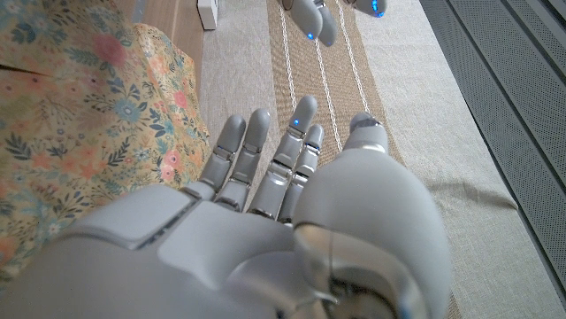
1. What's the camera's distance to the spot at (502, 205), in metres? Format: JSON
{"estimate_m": 0.520}
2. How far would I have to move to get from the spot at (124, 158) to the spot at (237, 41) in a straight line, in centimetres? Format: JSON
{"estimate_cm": 63.4}
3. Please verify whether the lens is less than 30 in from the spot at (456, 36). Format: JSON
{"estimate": false}
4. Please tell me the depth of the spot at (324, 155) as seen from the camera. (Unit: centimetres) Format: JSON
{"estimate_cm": 54.0}
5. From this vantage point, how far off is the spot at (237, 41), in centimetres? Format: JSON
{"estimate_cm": 66.9}
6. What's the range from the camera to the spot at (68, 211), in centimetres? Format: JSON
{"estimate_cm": 13.9}
